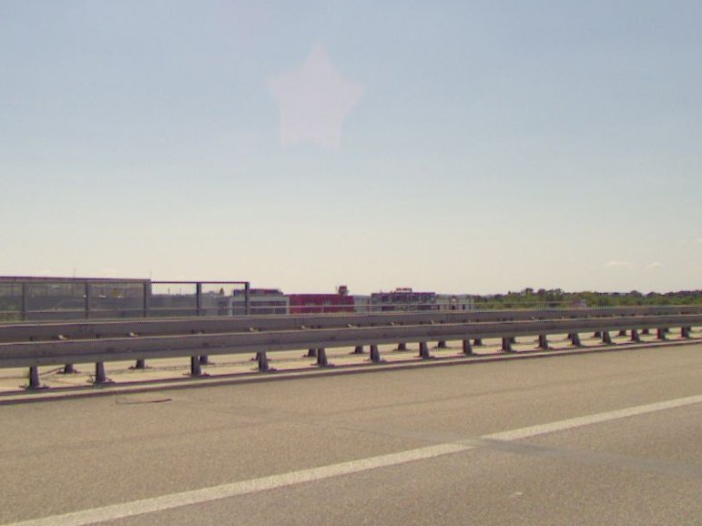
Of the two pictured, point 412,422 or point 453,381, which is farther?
point 453,381

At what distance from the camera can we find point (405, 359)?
15729 mm

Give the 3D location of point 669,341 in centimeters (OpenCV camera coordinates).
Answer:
(715, 174, 2153)

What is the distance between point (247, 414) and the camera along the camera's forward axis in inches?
386

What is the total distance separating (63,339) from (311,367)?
4021 mm

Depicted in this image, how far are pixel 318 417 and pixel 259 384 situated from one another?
113 inches

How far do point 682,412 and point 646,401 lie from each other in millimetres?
963

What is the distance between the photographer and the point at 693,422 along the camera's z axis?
967cm

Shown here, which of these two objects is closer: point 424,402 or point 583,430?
point 583,430

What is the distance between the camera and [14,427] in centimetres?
862

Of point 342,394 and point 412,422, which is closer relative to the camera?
point 412,422

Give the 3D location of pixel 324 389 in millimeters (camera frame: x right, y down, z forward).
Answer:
(-374, 1618, 12017)

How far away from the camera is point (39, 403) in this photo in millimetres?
10299

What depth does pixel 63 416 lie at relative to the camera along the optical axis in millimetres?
9421

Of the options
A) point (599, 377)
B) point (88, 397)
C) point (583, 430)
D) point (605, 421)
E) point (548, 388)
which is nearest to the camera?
point (583, 430)

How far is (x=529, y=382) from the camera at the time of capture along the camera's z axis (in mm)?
13200

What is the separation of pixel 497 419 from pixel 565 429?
74 centimetres

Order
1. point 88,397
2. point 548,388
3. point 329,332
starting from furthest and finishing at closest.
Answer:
point 329,332 > point 548,388 > point 88,397

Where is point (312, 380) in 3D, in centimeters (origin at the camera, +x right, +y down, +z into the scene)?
(-58, 164, 1308)

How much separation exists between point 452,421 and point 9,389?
5.52 meters

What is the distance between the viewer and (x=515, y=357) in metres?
17.3

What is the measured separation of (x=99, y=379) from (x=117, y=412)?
2.44m

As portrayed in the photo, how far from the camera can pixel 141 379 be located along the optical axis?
12218mm
